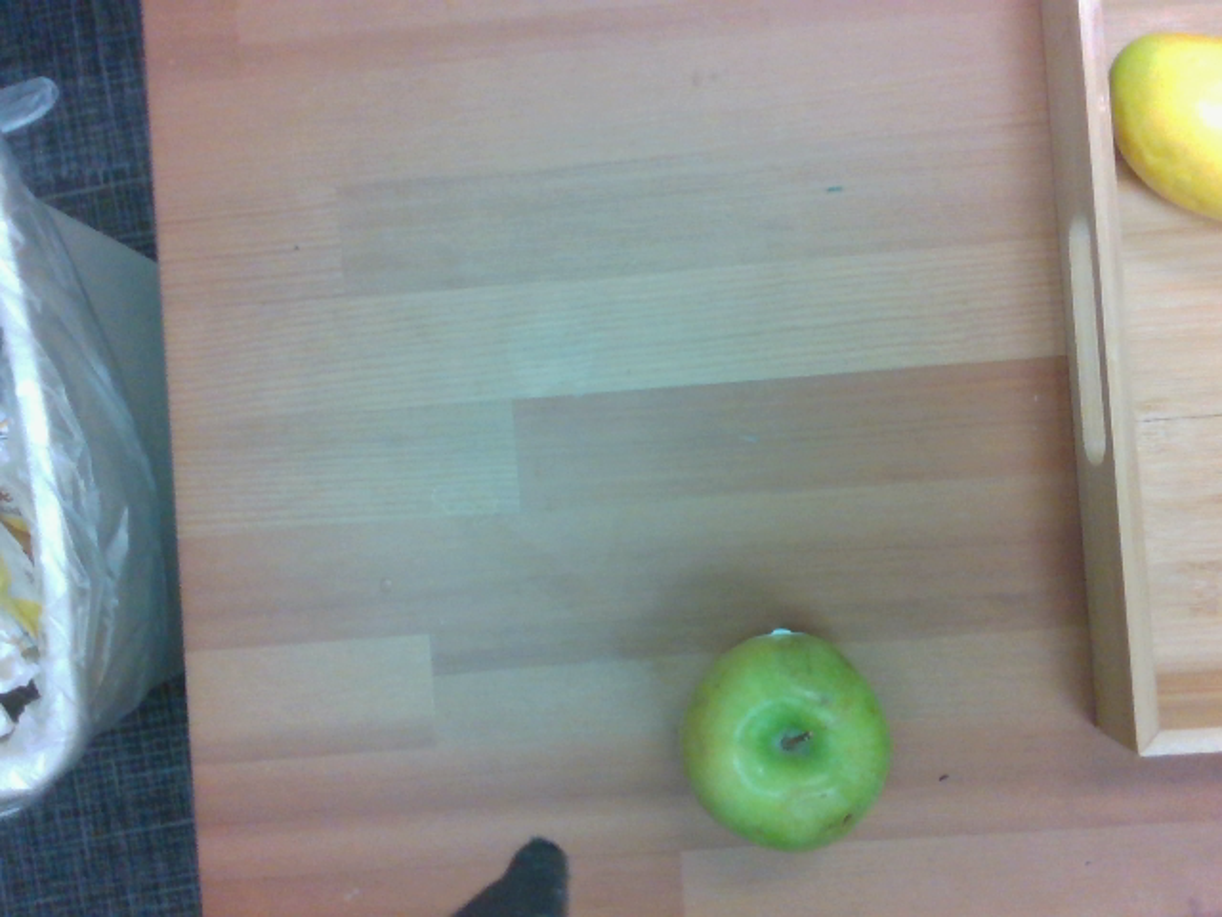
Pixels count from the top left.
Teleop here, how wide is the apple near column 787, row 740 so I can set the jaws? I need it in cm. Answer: My estimate is 6.5 cm.
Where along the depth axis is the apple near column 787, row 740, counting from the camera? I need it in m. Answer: 0.368 m.
